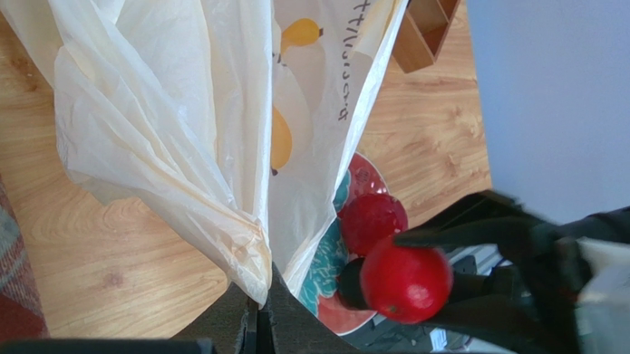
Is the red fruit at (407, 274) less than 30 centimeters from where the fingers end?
Yes
